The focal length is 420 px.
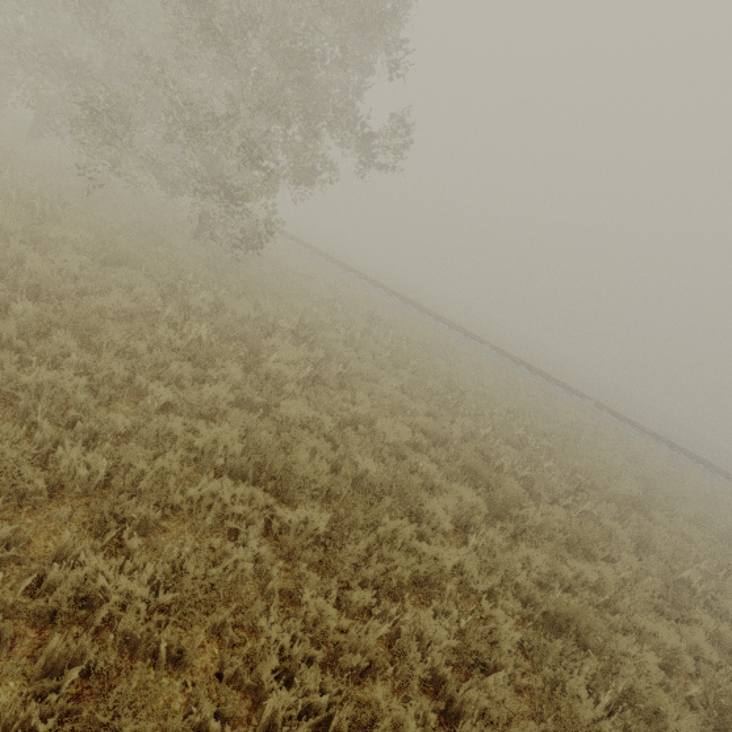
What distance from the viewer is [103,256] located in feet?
29.6

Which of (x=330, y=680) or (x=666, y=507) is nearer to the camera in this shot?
(x=330, y=680)

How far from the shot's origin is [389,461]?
24.2 feet

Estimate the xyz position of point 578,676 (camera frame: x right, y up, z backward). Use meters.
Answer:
(2.56, -3.75, -5.23)

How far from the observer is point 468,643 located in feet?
15.0

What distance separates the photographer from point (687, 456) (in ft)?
80.4

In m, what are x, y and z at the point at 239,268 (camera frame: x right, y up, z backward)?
(-4.03, 3.08, -13.14)

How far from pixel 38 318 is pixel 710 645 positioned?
11.5 metres

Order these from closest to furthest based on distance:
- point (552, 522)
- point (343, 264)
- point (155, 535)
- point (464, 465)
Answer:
point (155, 535) → point (552, 522) → point (464, 465) → point (343, 264)

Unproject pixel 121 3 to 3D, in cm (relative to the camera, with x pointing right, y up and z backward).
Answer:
(-742, 1098, -1234)

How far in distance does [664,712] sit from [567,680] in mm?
987

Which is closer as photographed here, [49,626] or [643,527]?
[49,626]

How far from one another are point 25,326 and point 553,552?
8662 millimetres

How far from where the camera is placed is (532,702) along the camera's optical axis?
4759mm

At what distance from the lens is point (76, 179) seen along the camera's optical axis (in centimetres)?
1492

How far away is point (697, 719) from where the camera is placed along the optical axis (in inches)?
211

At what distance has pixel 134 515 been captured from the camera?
12.7ft

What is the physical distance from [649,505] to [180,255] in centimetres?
1535

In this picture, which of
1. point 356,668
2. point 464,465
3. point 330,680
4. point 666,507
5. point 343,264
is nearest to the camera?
point 330,680

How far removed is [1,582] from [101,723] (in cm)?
140

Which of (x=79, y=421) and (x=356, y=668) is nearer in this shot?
(x=356, y=668)

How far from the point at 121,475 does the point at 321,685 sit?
2.78m

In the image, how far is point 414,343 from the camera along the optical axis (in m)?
16.7
